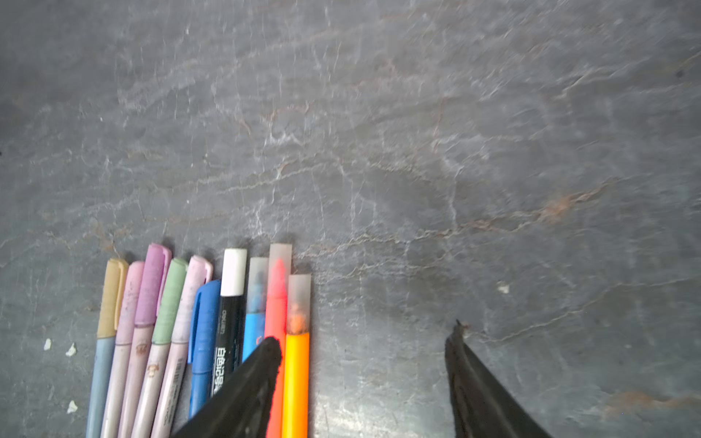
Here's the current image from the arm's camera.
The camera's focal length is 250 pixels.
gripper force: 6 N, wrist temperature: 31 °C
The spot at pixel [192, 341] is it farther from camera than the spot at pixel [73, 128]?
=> No
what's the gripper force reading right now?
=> the gripper force is reading 6 N.
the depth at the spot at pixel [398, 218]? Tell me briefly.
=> That's 17.2cm.
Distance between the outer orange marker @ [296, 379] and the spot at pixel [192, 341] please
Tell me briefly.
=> Straight line: 8.3cm.
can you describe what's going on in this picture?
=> a row of pens and markers in different colours is lined up side by side at the lower left of a dark grey, stone-looking surface. the rest of the surface is mostly empty, with pale veins and a few rusty patches. two dark gripper fingers poke in from the bottom edge.
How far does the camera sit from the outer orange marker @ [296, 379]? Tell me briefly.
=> Maybe 15.8cm.
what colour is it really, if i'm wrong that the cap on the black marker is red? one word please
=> white
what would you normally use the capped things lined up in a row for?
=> writing and drawing
